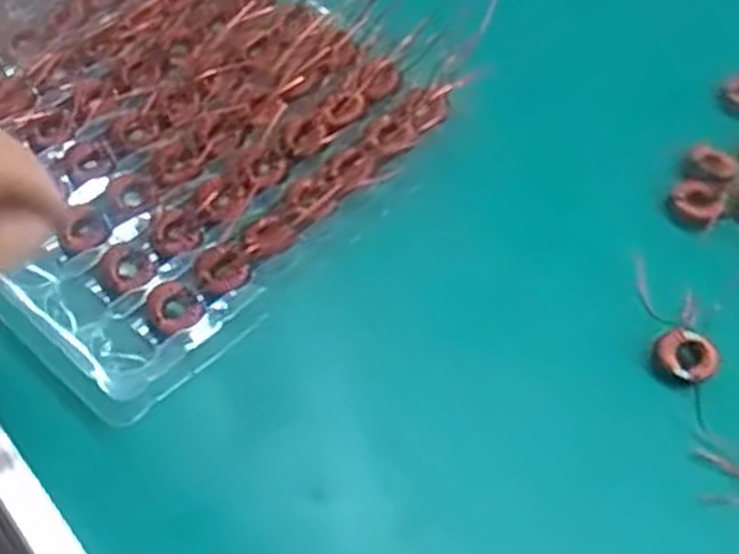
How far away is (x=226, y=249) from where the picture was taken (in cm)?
45.2

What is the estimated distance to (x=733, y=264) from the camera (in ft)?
1.723

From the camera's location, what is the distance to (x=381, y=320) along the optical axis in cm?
46.5

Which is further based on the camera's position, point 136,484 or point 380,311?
point 380,311

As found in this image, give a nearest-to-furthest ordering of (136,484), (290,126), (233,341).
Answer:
(136,484), (233,341), (290,126)

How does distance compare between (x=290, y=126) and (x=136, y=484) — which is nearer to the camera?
(x=136, y=484)

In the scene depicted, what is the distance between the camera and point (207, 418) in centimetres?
41.2

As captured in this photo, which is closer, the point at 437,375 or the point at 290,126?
the point at 437,375

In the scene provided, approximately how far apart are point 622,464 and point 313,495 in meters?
0.146

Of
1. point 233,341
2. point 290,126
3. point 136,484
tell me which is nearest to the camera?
point 136,484

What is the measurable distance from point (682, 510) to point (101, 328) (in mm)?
278

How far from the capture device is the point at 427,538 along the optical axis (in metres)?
0.405

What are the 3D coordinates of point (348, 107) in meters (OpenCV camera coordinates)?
(-0.015, -0.096, 0.523)

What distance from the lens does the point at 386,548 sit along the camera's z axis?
0.399 metres

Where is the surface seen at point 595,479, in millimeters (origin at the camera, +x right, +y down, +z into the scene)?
(99, 93, 443)

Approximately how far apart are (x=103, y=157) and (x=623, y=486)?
11.99 inches

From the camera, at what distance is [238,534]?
385 millimetres

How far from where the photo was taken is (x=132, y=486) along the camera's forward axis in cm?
38.7

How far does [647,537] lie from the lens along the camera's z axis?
0.431m

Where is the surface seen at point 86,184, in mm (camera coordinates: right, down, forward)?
(-151, -50, 458)

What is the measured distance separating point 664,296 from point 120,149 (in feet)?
0.968

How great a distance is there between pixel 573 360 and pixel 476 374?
5.1 cm

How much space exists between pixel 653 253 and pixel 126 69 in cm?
30.6
